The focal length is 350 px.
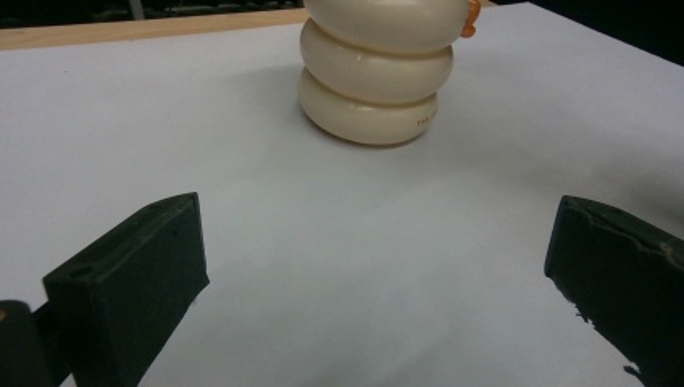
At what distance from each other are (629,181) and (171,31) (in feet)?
1.467

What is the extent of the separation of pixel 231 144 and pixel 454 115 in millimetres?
180

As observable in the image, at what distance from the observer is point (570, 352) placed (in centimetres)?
15.7

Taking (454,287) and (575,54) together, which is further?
(575,54)

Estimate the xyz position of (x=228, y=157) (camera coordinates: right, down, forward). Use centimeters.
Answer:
(-7.1, -2.3, 21.7)

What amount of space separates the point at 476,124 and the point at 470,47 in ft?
0.548

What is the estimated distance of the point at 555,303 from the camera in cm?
17.4

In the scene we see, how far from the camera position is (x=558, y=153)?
0.888 feet

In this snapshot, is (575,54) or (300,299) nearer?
(300,299)

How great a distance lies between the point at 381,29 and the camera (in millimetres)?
183

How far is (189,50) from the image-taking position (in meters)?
0.308

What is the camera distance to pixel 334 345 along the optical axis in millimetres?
145

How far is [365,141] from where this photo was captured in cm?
23.3

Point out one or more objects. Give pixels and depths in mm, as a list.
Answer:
- holder (375, 76): 202 mm

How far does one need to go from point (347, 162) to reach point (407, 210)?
0.052 m

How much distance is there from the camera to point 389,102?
0.705ft

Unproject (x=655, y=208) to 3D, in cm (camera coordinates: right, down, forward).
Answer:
(21.6, 1.0, 23.9)

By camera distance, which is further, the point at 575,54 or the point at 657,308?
the point at 575,54
